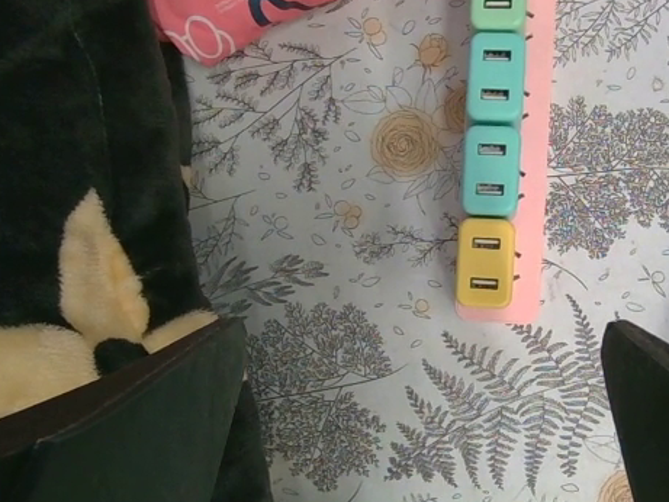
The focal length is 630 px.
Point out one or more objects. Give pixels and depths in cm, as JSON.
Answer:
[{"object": "pink strip", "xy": [544, 71], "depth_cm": 31.1}]

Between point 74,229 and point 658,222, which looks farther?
point 658,222

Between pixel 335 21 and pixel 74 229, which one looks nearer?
pixel 74 229

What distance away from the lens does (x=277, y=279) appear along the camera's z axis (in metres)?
0.370

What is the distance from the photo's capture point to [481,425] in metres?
0.339

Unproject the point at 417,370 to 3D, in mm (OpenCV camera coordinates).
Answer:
(47, 67, 348)

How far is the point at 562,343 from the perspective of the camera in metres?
0.330

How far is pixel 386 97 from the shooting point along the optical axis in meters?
0.359

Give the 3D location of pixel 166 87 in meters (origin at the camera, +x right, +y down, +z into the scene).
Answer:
(-0.077, -0.077, 0.309)

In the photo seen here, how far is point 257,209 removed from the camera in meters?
0.375

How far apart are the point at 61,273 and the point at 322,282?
146mm

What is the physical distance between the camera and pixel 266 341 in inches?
14.57

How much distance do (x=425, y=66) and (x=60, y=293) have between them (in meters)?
0.222

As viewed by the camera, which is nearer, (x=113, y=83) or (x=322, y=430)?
(x=113, y=83)

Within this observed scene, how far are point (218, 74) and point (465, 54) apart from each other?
0.146m

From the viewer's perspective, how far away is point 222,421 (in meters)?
0.141

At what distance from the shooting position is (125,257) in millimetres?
276

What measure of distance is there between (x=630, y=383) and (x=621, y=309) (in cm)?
22.3
